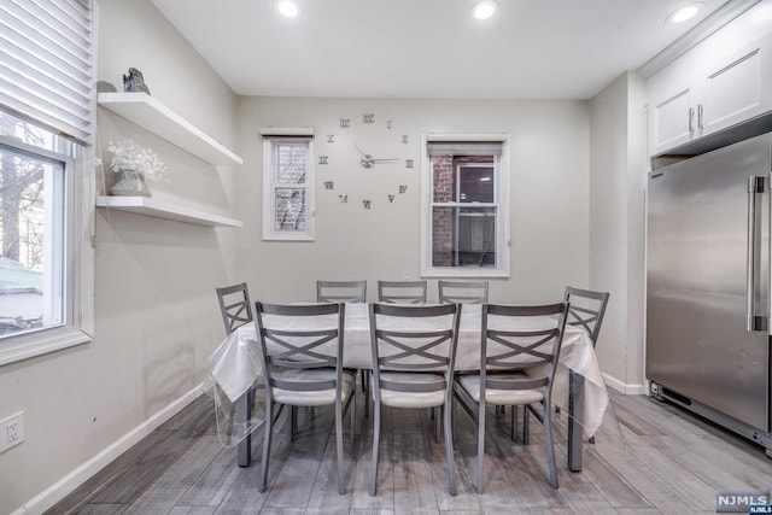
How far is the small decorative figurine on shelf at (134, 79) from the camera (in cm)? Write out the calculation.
Edges: (134, 67), (134, 92)
Real span ≈ 14.5 cm
Span in the image = 92 − 67 = 25 px
Focal length ≈ 320 px
Distance from the camera = focal length × real span / span in the image = 320 × 14.5 / 25 = 185.6 cm
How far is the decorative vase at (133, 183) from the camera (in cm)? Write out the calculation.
Edges: (109, 191), (150, 192)
Real span ≈ 23.2 cm
Span in the image = √((150 − 109)² + (192 − 191)²) = 41 px
Distance from the camera = focal length × real span / span in the image = 320 × 23.2 / 41 = 181.1 cm
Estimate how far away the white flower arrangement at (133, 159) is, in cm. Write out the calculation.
Edges: (108, 153), (165, 164)
Real span ≈ 34.5 cm
Span in the image = √((165 − 108)² + (164 − 153)²) = 58 px
Distance from the camera = focal length × real span / span in the image = 320 × 34.5 / 58 = 190.3 cm
